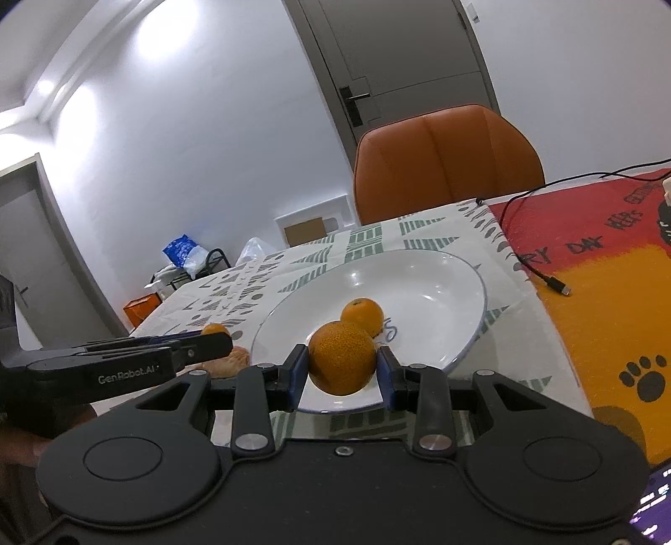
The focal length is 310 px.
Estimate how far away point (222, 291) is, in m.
0.534
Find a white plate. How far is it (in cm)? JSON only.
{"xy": [432, 297], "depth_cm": 28.3}
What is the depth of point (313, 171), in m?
1.701
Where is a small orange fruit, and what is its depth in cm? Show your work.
Pixel: (341, 351)
Endpoints: (342, 321), (342, 395)
Size in pixels = 395 - 321 = 74 px
Actual size ≈ 3.2 cm
Distance from the camera = focal length × actual size / size in pixels = 310 × 3.2 / 74 = 13.4 cm
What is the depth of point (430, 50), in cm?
127.7
